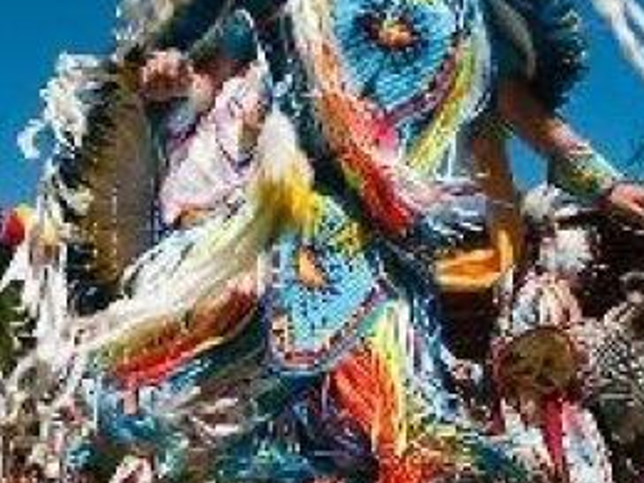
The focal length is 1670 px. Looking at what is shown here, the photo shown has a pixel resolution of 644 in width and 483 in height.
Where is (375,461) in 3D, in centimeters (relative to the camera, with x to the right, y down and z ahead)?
(12, 53, 404)

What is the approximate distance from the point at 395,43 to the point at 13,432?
1425mm

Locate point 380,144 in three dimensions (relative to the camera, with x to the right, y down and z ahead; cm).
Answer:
(14, -24, 427)

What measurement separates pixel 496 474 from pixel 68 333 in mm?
1114

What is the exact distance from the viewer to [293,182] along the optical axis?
154 inches

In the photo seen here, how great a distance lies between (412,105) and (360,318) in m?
0.63

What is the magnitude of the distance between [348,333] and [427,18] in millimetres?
901

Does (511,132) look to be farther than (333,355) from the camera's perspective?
Yes

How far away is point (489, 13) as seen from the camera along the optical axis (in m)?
4.84

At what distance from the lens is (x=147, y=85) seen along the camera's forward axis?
4310 mm

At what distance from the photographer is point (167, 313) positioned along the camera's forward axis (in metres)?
4.02

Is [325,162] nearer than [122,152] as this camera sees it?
Yes

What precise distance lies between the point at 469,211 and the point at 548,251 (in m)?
4.90

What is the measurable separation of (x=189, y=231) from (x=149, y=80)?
0.41 metres

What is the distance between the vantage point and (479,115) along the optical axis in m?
4.89

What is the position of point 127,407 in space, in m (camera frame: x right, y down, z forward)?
(-0.48, 0.41, 4.09)

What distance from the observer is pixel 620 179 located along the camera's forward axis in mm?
4711

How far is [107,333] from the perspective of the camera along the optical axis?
13.1 ft

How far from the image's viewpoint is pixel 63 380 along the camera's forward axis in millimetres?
4016

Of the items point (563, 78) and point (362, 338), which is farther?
point (563, 78)

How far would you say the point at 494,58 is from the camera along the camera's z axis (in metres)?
4.85
